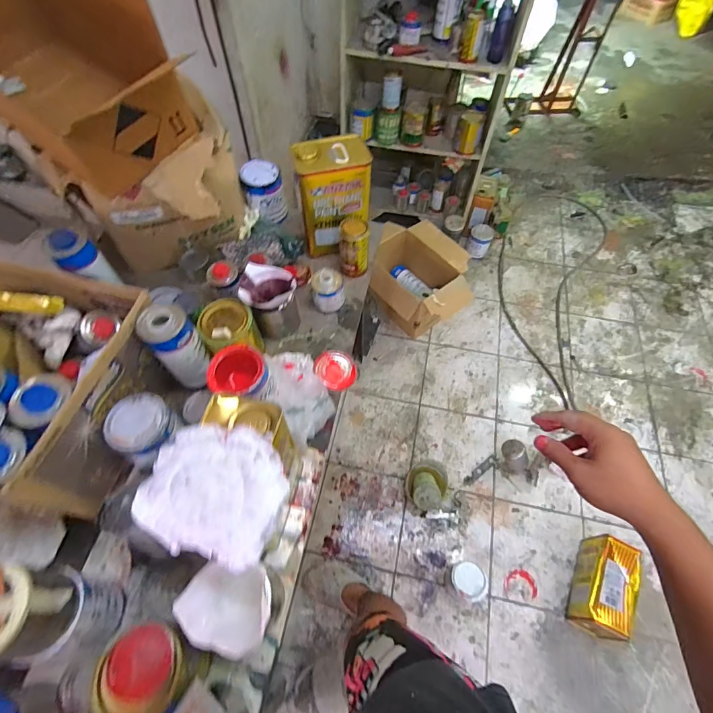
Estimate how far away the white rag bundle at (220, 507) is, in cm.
47.9
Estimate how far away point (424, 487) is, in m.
1.28
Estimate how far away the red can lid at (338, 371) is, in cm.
84.6
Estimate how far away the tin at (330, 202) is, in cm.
94.2
